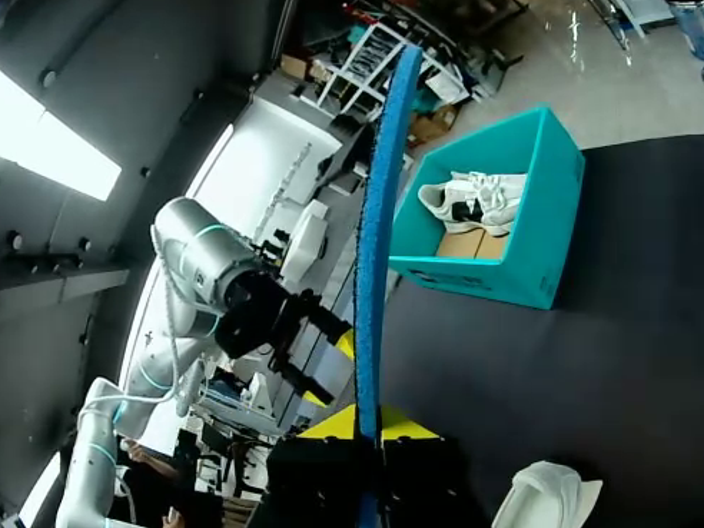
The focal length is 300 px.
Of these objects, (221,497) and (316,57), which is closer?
(221,497)

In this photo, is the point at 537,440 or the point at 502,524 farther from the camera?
the point at 537,440

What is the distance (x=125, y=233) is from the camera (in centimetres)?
374.6

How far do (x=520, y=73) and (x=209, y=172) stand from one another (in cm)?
443.3

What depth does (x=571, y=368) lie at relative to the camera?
0.955 ft

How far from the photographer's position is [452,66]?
2.62 m

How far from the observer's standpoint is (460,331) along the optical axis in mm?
518

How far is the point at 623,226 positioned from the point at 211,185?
492.5cm

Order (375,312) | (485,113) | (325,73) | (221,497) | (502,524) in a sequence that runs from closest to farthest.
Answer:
1. (375,312)
2. (502,524)
3. (221,497)
4. (485,113)
5. (325,73)

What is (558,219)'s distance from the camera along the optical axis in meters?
0.36

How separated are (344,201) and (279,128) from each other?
10.910ft

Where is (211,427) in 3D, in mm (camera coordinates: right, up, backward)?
(-1116, -1217, -1888)

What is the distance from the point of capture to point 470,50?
244.0 centimetres

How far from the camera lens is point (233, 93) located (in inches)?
164.50

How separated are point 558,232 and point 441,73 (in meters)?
3.18

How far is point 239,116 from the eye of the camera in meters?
4.38

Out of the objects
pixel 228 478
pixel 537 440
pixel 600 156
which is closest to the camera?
pixel 537 440

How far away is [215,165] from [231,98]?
46.99 inches

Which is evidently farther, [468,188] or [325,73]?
[325,73]

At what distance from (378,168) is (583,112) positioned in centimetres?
221.4

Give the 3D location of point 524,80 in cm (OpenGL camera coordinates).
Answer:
(158.0, 181.2, -213.3)

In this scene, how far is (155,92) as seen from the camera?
2814 mm

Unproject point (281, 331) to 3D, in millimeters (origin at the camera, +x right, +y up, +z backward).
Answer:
(-87, -81, -355)
